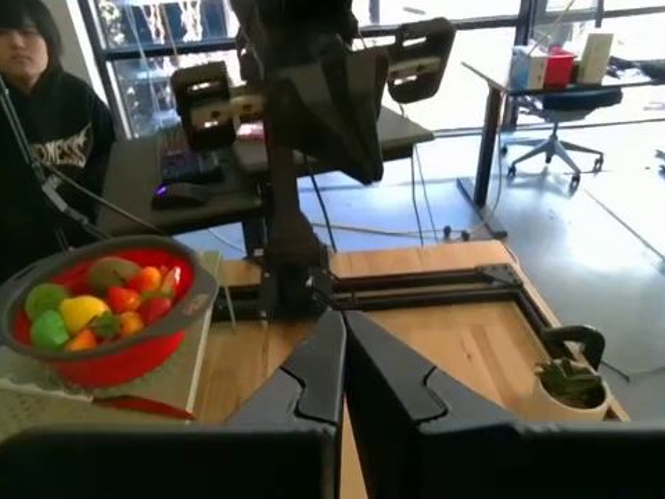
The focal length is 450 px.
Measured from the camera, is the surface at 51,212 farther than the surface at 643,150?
no

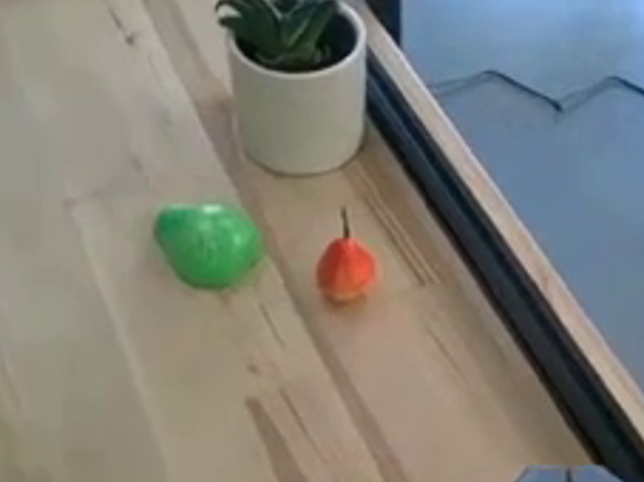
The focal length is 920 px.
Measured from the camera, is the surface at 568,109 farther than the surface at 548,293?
yes

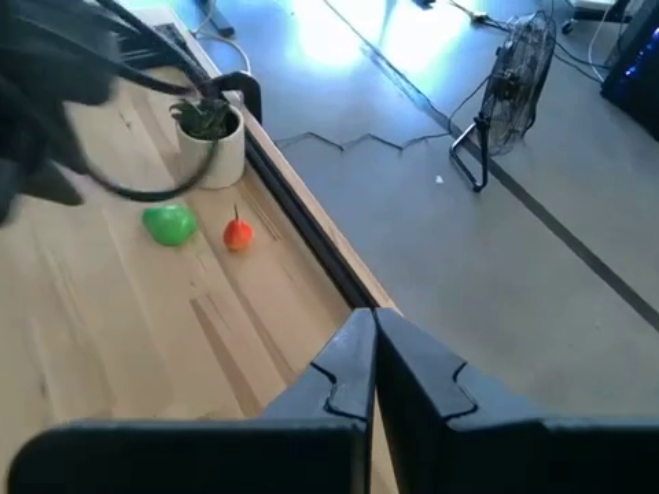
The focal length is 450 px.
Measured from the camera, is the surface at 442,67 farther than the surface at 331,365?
yes

